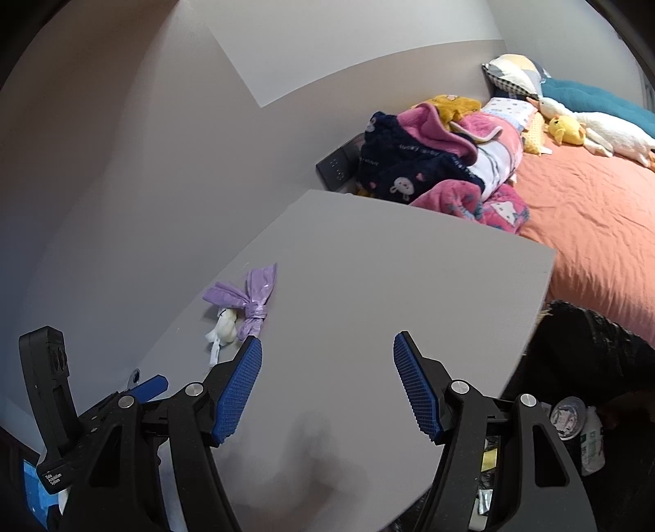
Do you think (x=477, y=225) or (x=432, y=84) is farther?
(x=432, y=84)

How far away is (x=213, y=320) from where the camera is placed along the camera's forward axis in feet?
1.27

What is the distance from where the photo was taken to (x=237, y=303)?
1.105 feet

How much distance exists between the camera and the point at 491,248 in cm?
24.5

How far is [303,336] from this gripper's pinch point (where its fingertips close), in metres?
0.17

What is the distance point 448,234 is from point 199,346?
40.4 cm

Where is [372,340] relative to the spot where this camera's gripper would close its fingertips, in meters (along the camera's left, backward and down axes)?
(-0.043, -0.116, 0.030)

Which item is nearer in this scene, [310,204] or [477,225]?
[477,225]

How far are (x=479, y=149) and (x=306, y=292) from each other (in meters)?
0.59

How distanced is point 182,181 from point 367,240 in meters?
0.34

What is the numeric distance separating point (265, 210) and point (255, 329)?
28.4cm

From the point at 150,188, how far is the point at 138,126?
0.12 metres

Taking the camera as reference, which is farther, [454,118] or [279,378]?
[454,118]

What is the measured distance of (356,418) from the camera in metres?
0.20

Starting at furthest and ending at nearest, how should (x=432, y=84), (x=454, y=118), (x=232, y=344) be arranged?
1. (x=432, y=84)
2. (x=454, y=118)
3. (x=232, y=344)

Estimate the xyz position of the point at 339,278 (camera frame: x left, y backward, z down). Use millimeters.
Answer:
(-14, -324, 4)

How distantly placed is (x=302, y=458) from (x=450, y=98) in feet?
3.06

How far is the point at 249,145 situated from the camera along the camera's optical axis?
42.3 cm

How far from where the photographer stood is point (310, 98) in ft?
1.49

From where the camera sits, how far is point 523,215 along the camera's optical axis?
0.48 metres

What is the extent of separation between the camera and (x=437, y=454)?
5.82 inches

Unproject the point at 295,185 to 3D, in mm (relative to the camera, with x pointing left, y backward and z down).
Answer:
(73, -524, -198)

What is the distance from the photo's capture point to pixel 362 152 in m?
0.53

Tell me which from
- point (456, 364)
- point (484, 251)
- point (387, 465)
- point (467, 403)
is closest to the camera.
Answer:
point (467, 403)

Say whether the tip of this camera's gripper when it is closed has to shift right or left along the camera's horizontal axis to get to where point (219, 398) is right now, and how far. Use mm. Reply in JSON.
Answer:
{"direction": "left", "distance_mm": 38}

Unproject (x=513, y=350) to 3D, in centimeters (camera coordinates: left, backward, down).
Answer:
(-16.3, -17.1, 6.6)

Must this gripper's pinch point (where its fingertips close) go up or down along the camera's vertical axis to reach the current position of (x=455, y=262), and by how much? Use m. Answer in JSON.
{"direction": "up", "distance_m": 0.051}
